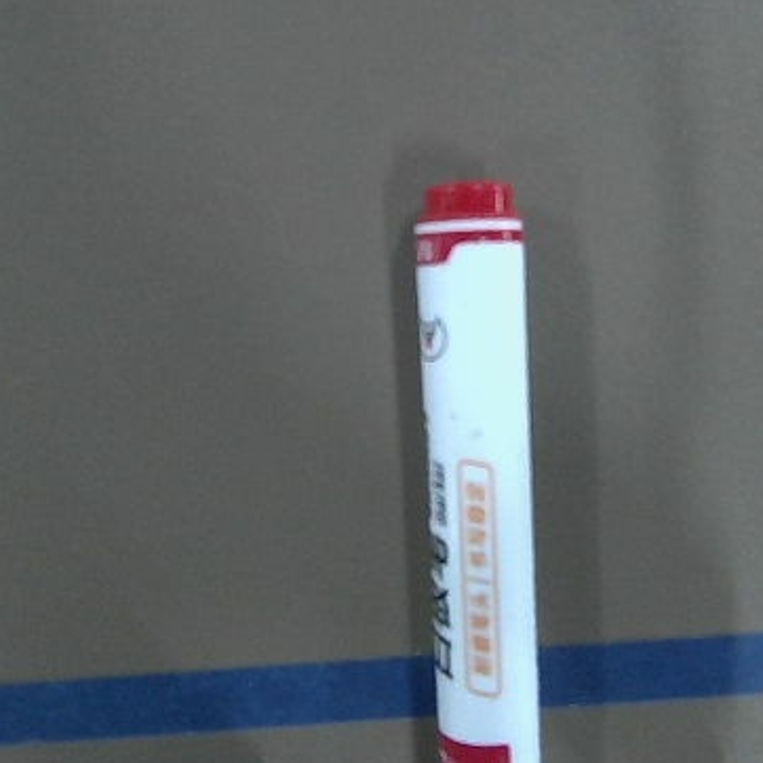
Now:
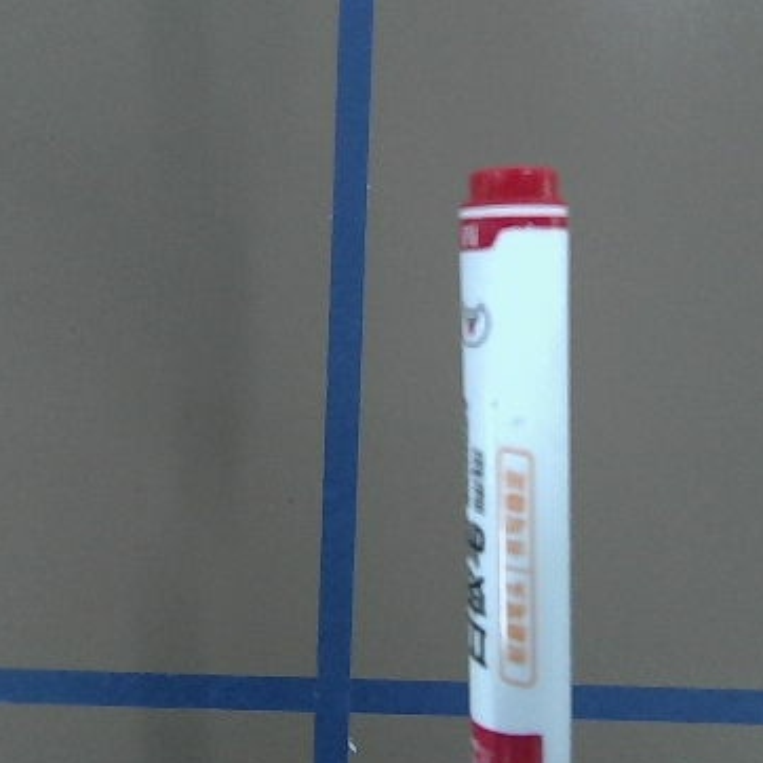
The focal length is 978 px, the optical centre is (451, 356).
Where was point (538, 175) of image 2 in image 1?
moved
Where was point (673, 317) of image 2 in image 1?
out of view
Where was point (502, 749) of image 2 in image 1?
moved
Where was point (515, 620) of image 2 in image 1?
moved
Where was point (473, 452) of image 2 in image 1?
moved
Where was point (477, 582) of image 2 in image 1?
moved
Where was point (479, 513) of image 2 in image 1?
moved
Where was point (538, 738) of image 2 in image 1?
moved
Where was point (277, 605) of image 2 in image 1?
out of view
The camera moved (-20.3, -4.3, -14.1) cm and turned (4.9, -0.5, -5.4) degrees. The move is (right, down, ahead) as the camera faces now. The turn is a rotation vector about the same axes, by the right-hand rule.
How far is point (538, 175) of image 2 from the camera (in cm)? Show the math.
Same point in image 1: it moved, so can't triangulate
Depth ~ 12.2 cm
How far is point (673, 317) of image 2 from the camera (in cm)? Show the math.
Same point in image 1: out of view, so can't triangulate
Depth ~ 28.9 cm
